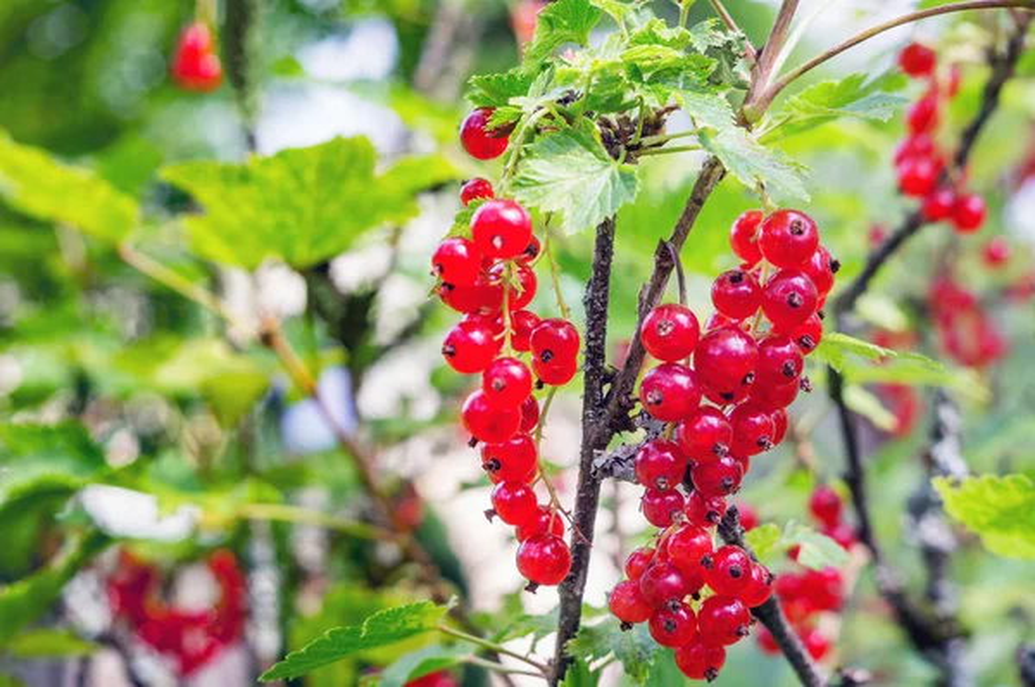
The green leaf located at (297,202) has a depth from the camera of 358 mm.
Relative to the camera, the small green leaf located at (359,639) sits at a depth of 248 mm.
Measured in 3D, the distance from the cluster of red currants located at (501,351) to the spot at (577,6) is 59 mm.
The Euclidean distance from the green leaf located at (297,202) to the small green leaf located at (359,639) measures 144 mm.
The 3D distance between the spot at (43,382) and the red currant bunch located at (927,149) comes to 294 mm.
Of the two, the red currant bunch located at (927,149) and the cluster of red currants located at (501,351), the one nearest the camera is the cluster of red currants.
